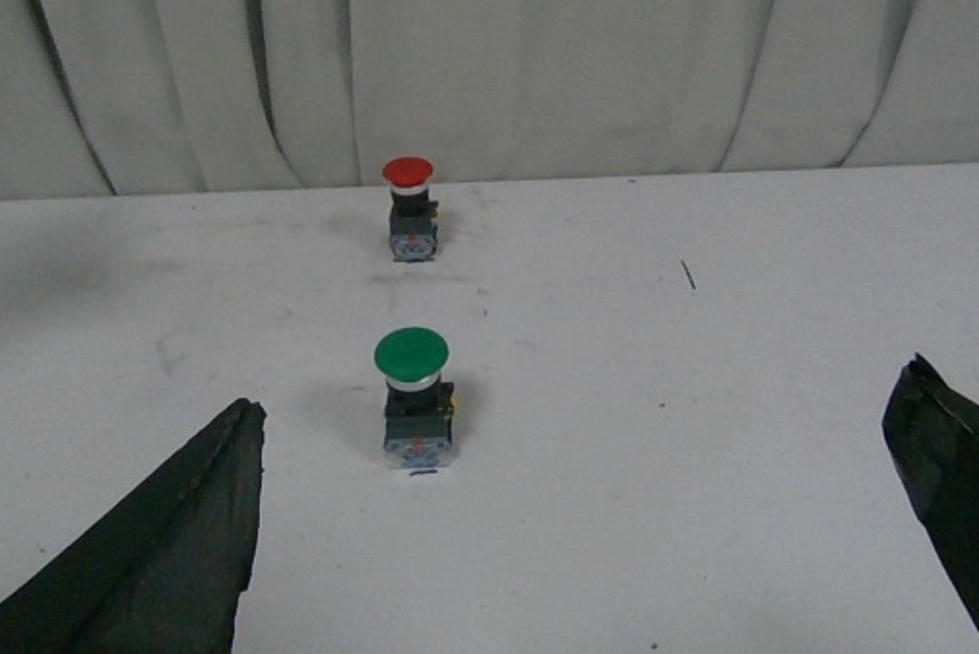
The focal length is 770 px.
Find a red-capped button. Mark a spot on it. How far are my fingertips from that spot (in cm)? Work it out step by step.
Where the fingertips would meet: at (545, 401), depth: about 10.0 cm
Red-capped button: at (402, 171), depth: about 57.6 cm
Ahead = object depth - fingertip depth = 57.6 - 10.0 = 47.6 cm
Right of the fingertips: about -7.0 cm
Down from the fingertips: about -6.5 cm
Total distance = sqrt(ahead^2 + right^2 + down^2) = sqrt(47.6^2 + (-7.0)^2 + (-6.5)^2) = 48.5 cm
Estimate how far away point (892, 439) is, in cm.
10.2
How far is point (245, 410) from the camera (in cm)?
10.1
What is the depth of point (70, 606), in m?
0.07
